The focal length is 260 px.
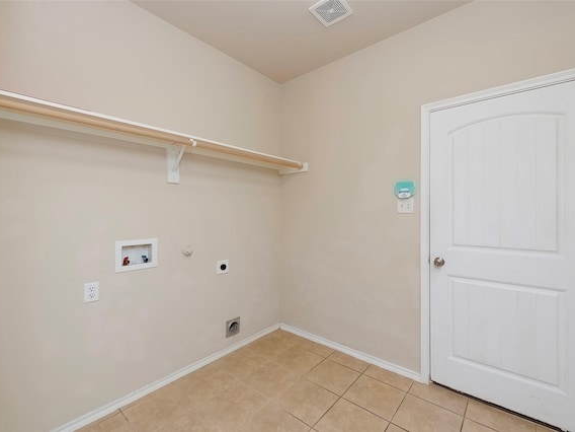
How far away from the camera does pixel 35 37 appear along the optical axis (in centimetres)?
142

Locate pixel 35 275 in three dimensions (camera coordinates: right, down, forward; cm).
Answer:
(-135, 32, 142)

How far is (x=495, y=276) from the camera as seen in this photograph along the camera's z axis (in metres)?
1.63

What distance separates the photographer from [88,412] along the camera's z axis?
1584mm

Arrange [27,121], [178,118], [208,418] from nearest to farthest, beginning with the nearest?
[27,121] → [208,418] → [178,118]

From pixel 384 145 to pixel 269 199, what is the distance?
1228 mm

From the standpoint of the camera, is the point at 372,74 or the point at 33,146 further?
the point at 372,74

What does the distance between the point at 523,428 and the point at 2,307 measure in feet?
9.60

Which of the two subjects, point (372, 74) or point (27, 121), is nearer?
point (27, 121)

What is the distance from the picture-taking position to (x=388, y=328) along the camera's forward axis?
2073 mm

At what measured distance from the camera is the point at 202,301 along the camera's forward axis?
2147mm

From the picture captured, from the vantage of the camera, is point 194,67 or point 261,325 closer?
point 194,67

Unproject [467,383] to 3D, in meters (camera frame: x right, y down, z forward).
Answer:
(1.23, 1.15, 1.73)

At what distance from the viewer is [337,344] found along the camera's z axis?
2.38 meters

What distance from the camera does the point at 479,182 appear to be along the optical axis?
168 centimetres

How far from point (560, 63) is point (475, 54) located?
1.47ft

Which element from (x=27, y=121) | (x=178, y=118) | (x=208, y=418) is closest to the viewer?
(x=27, y=121)

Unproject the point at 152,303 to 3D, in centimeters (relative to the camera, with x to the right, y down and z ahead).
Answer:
(-96, 62, 186)

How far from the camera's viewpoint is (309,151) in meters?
2.59

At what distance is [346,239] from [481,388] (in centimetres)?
136

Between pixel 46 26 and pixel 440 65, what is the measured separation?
2450 millimetres

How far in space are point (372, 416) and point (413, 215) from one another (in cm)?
137

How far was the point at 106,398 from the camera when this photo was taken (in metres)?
1.65
